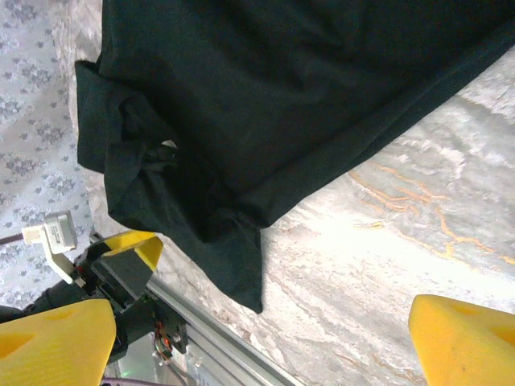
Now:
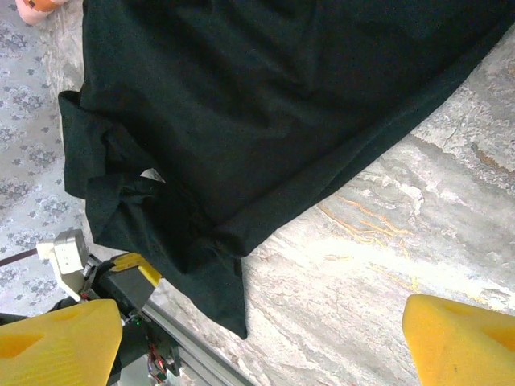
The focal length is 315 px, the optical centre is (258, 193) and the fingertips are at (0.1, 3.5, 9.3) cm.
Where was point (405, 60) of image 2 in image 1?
[460, 14]
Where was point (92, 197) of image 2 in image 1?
[112, 164]
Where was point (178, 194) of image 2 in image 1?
[197, 164]
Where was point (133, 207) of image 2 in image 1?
[153, 176]
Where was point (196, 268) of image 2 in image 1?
[217, 238]
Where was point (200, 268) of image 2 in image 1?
[221, 239]
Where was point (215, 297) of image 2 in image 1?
[231, 271]
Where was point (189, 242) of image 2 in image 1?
[209, 212]
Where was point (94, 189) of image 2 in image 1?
[115, 155]
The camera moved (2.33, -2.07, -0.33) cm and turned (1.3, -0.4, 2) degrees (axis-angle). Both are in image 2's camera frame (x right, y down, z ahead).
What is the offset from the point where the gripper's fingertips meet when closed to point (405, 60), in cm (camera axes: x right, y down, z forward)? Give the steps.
In image 1: (460, 14)
Lens distortion: small
Corrected for the turn = (460, 14) rotated by (-1.3, 0.4, -2) degrees = (454, 16)
Shift in x = 454 − 405 = 49 px
Pixels from centre = 454 − 258 = 196 px
Depth = (focal length × move right − pixels from centre × move ahead) / shift = (315 × 2.33 − 196 × (-0.33)) / 49 = (733.95 − (-64.68)) / 49 = 798.63 / 49 = 16.3 cm
Right of the camera ≈ 7.7 cm
Down from the camera ≈ -7.0 cm
From the fingertips = (right, down, depth) − fingertips = (7.7, -7.0, 16.3) − (0.1, 3.5, 9.3) = (7.6, -10.5, 7.0) cm
If I closed now, would that point be between the fingertips? no
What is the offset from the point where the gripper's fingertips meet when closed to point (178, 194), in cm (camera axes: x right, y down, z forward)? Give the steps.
In image 1: (197, 164)
Lens distortion: small
Corrected for the turn = (197, 164) rotated by (-1.3, 0.4, -2) degrees = (199, 173)
Shift in x = 199 − 178 = 21 px
Pixels from centre = 199 − 258 = -59 px
Depth = (focal length × move right − pixels from centre × move ahead) / shift = (315 × 2.33 − (-59) × (-0.33)) / 21 = (733.95 − 19.47) / 21 = 714.48 / 21 = 34.0 cm
Right of the camera = (x − centre x) × depth / focal length = (178 − 258) × 34.0 / 315 = -8.6 cm
Down from the camera = (y − centre y) × depth / focal length = (194 − 193) × 34.0 / 315 = 0.1 cm
From the fingertips = (right, down, depth) − fingertips = (-8.6, 0.1, 34.0) − (0.1, 3.5, 9.3) = (-8.7, -3.4, 24.7) cm
If I closed now, would that point be between the fingertips? no
